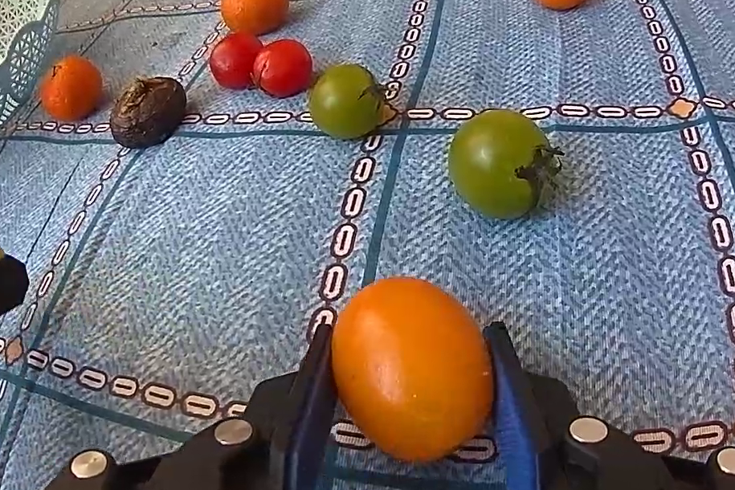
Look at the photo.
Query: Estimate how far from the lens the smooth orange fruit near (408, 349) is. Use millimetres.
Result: 98 mm
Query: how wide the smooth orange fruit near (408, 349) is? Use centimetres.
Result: 3 cm
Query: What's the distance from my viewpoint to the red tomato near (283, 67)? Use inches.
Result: 8 in
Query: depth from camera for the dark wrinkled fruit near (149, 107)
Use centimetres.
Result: 20 cm
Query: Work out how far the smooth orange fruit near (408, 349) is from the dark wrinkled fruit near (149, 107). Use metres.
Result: 0.18 m
